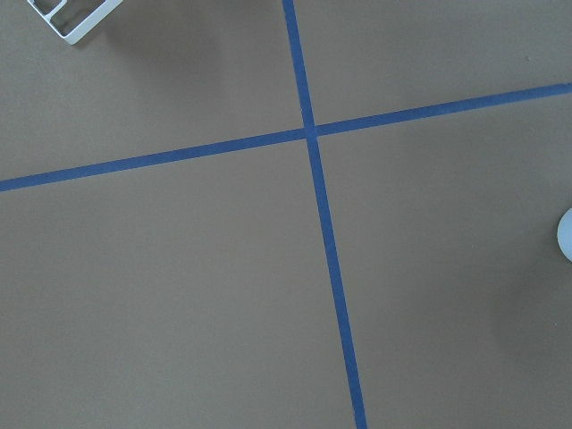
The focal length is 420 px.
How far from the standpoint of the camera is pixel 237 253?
37.9cm

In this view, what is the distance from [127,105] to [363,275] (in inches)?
10.50

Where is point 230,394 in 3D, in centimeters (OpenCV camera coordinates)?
(-5.1, 16.1, 37.7)

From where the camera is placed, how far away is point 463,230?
1.231ft

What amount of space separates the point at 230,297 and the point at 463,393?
22.7cm

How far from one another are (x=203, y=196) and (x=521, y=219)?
289mm

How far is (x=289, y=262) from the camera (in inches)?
14.87

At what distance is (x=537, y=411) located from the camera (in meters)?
0.371

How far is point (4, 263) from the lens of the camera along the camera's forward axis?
0.383 metres

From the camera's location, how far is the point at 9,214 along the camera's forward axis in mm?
384

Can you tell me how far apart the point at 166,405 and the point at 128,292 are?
10.8cm

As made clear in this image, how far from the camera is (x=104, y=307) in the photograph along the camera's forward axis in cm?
38.0

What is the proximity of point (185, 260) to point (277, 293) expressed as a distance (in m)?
0.089

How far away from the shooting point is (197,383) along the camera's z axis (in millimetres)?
378

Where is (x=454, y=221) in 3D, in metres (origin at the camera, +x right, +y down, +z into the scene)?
(0.152, 0.004, 0.375)

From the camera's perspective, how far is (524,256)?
0.373 metres

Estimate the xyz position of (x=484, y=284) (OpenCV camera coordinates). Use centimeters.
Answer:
(17.8, 6.1, 37.4)

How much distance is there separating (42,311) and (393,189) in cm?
34.1
